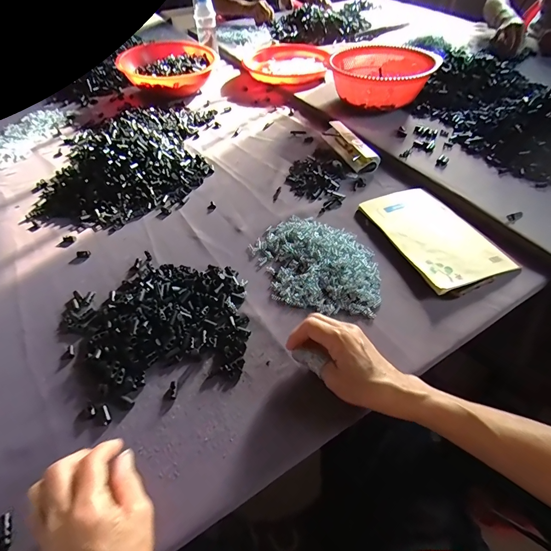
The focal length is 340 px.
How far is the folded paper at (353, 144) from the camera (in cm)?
66.8
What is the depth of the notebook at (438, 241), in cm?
51.3
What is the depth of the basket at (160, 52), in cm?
94.1
